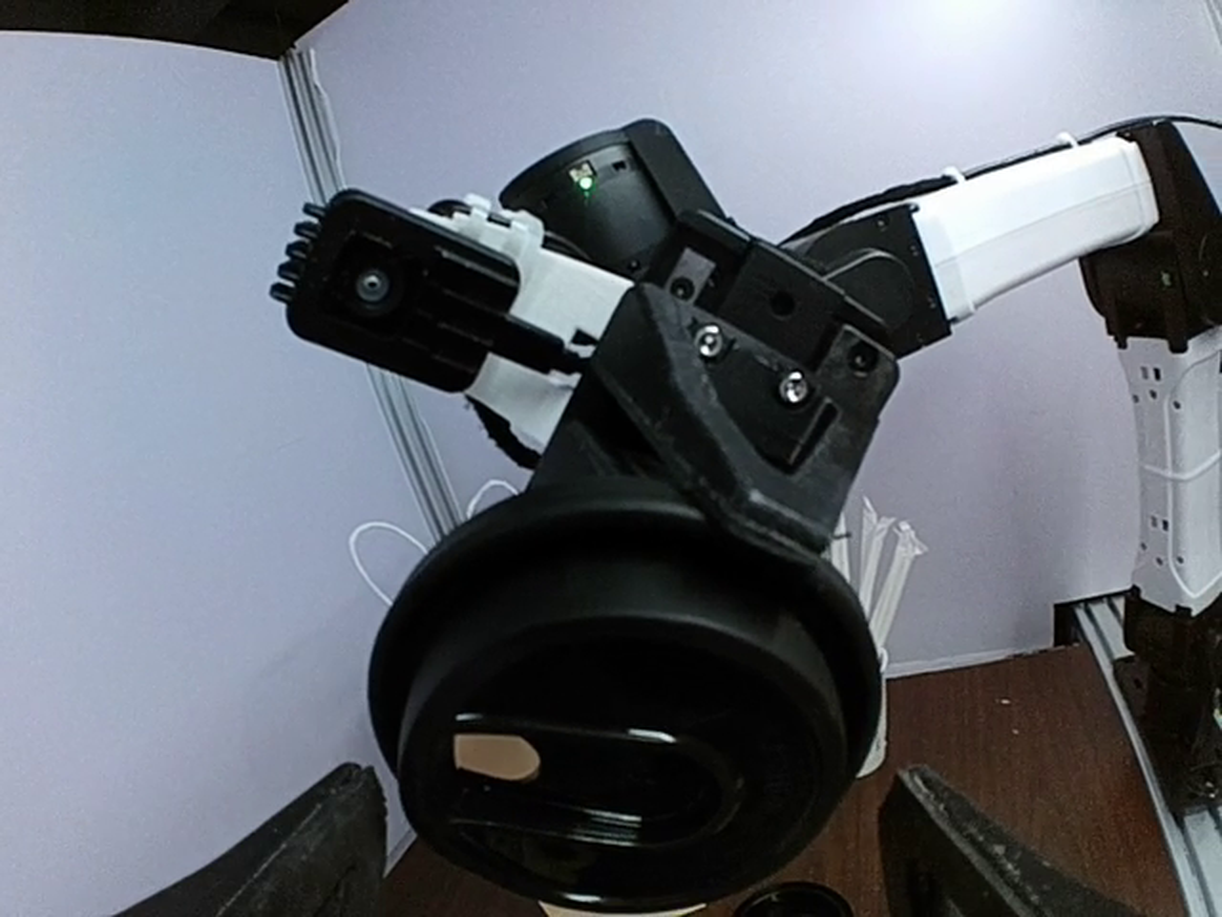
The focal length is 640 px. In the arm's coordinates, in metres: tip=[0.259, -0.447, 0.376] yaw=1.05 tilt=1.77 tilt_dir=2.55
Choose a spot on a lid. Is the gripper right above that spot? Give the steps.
Lid: pixel (621, 709)
Spot straight below the gripper: (635, 810)
Offset right in the picture ≈ 0.006 m (measured parallel to the ground, though from here the point appears left of the landing spot)
Offset up in the picture ≈ -0.007 m (measured parallel to the ground, though from here the point appears above the landing spot)
Picture right, in the arm's axes = (cos(yaw), sin(yaw)) = (cos(1.05), sin(1.05)) = (0.498, 0.867)
Picture up, in the arm's axes = (-sin(yaw), cos(yaw)) = (-0.867, 0.498)
Move = offset right · picture right + offset up · picture up = 0.006 · (0.498, 0.867) + (-0.007) · (-0.867, 0.498) = (0.009, 0.002) m
Goal = tip + move = (0.259, -0.447) + (0.009, 0.002) = (0.268, -0.445) m
Length of the move = √(0.009² + 0.002²) = 0.009 m
Lined up (within 0.02 m)? 0.009 < 0.02, so yes
